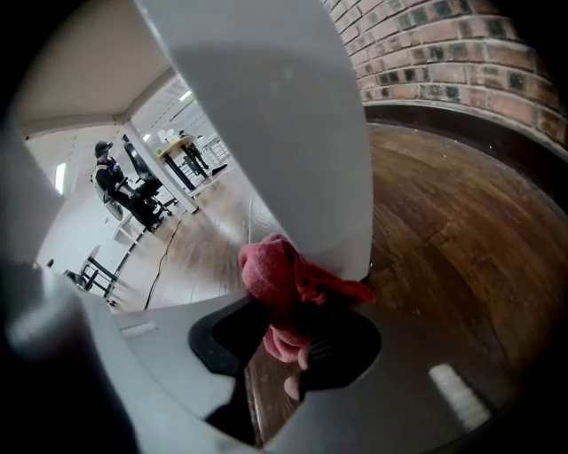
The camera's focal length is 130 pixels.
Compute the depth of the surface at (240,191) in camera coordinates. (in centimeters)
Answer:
57.3cm.
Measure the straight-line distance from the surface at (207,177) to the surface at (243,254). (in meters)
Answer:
2.554m.
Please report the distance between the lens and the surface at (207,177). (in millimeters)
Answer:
2083mm.
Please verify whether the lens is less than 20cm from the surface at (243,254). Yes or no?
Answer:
Yes.
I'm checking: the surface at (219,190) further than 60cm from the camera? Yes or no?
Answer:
Yes.
